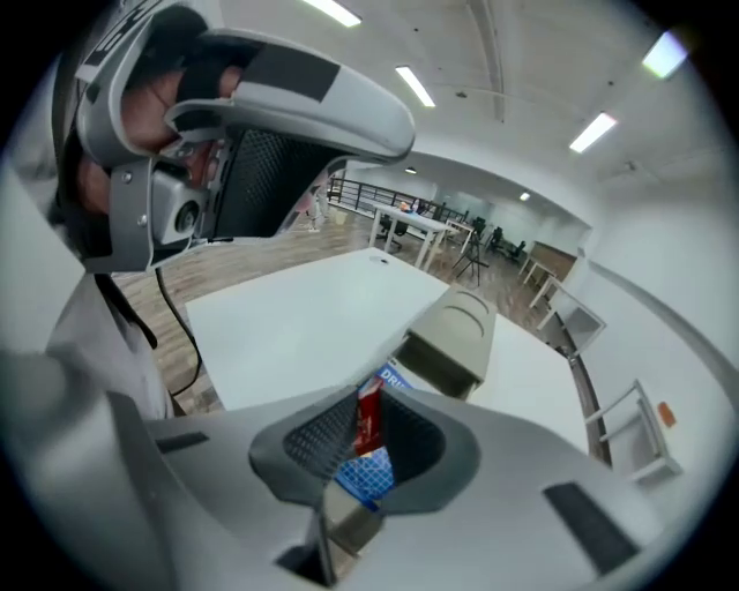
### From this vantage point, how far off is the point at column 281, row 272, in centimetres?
37.1 cm

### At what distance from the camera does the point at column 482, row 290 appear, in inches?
105.1 in

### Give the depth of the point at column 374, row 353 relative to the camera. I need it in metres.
0.261 m

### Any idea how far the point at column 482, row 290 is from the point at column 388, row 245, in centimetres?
175.8 cm

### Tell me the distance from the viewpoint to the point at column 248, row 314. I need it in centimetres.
25.4 cm

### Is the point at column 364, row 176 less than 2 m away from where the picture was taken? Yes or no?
No

